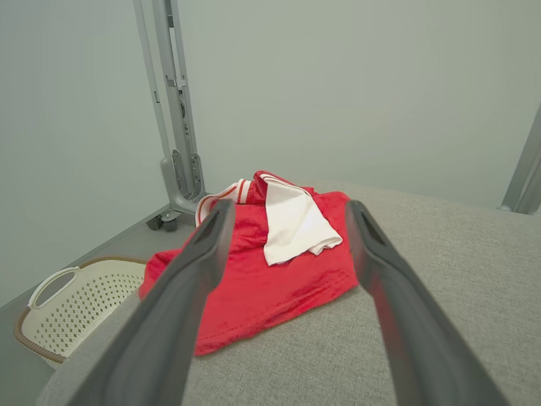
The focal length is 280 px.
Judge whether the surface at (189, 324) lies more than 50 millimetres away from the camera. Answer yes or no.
yes
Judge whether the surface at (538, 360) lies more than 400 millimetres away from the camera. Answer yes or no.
no
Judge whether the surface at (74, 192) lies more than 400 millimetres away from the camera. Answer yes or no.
yes
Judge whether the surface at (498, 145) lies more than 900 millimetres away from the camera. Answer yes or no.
no
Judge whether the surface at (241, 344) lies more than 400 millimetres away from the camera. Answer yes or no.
no
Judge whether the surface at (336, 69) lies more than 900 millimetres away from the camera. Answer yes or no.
no
